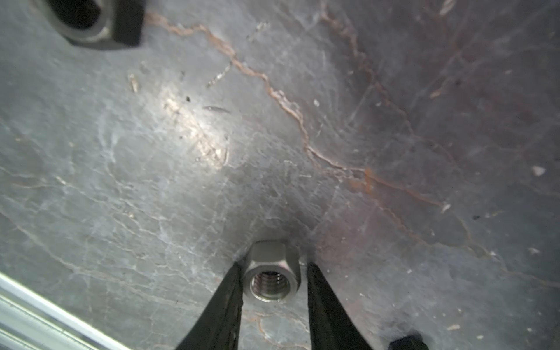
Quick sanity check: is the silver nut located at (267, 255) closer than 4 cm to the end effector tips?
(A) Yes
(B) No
(A)
